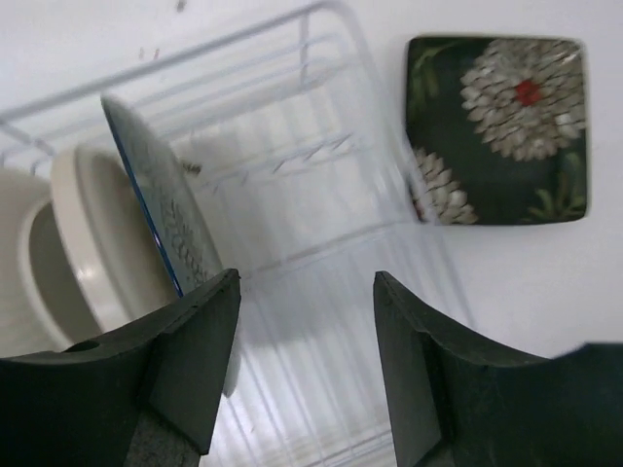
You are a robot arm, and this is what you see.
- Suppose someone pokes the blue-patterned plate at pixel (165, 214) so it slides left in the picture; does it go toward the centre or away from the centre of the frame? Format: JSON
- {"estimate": "away from the centre"}
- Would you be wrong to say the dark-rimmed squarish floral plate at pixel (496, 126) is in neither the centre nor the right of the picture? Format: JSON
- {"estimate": "yes"}
